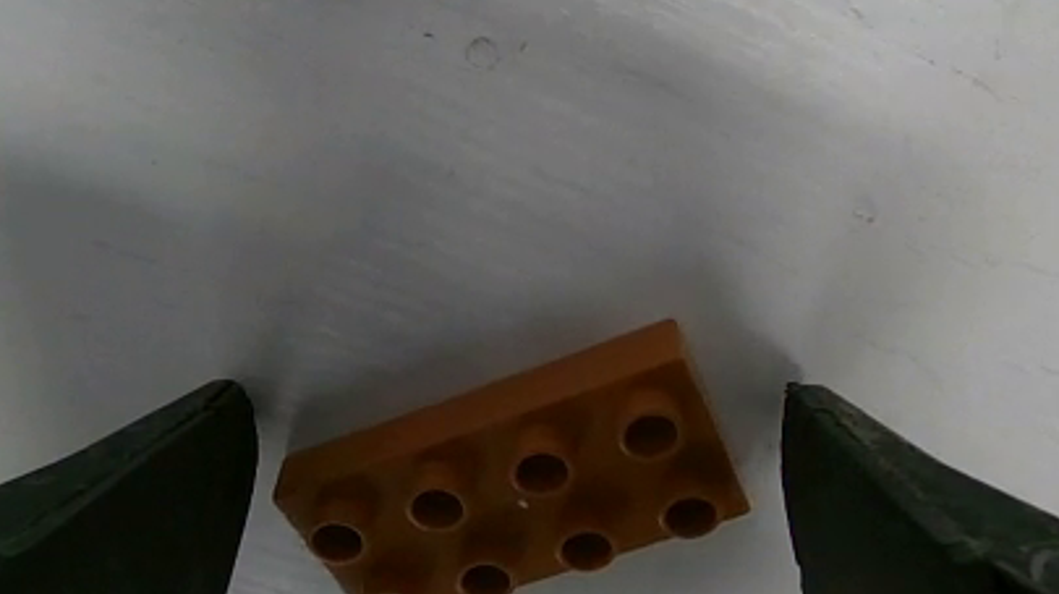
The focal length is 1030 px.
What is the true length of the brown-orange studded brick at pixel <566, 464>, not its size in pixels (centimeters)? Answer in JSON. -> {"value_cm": 6}
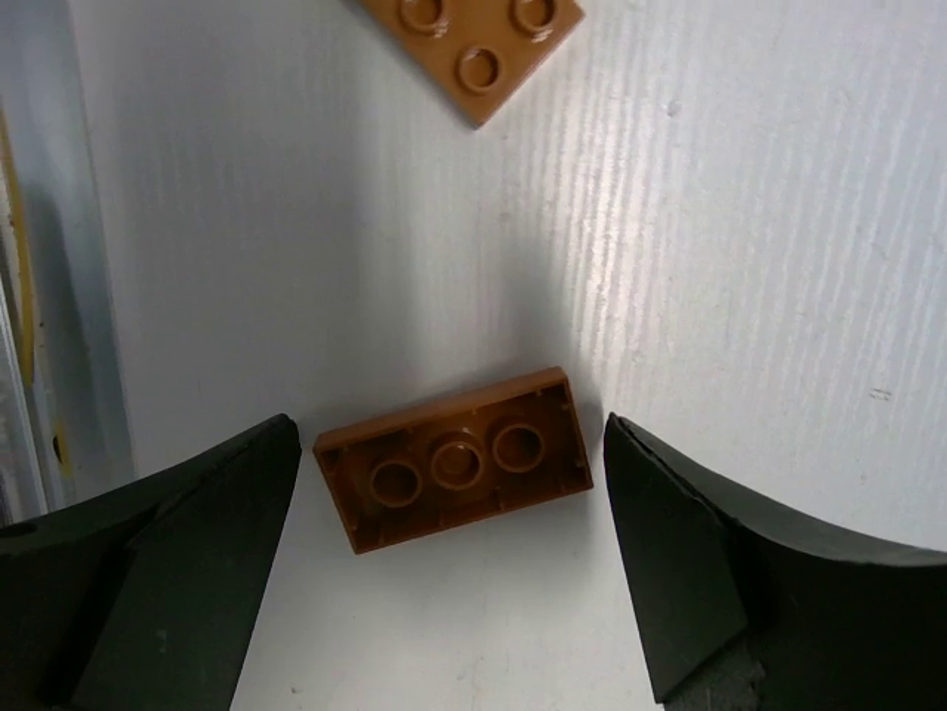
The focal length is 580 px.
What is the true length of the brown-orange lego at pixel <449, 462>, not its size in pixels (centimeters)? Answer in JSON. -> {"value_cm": 6}
